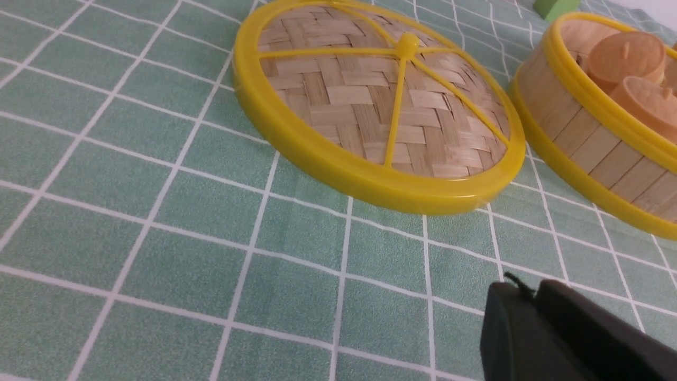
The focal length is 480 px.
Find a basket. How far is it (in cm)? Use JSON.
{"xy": [605, 152], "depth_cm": 33.7}
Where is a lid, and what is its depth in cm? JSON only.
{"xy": [395, 99], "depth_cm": 29.8}
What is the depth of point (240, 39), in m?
0.308
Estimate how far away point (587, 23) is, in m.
0.443
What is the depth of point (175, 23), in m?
0.324
